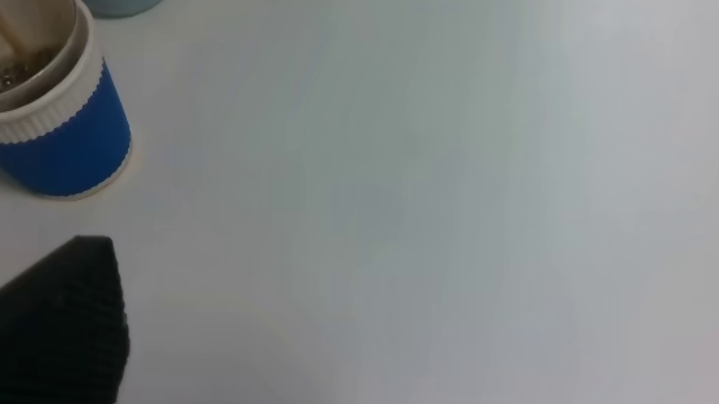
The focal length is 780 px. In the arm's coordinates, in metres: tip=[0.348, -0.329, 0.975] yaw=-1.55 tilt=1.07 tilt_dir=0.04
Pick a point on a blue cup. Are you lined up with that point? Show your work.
Blue cup: pixel (47, 118)
Spot straight below the gripper: below the image
Offset right in the image ~ -0.158 m
Offset up in the image ~ 0.151 m
Image right, in the arm's axes = (cos(yaw), sin(yaw)) = (cos(-1.55), sin(-1.55)) = (0.021, -1.000)
Image up, in the arm's axes = (-sin(yaw), cos(yaw)) = (1.000, 0.021)
Move = offset right * image right + offset up * image up = -0.158 * (0.021, -1.000) + 0.151 * (1.000, 0.021) = (0.148, 0.161) m
Target = tip + move = (0.348, -0.329) + (0.148, 0.161) = (0.496, -0.168) m
Length of the move = sqrt(0.148**2 + 0.161**2) = 0.219 m
Lined up (within 0.02 m)? 0.219 >= 0.02, so no
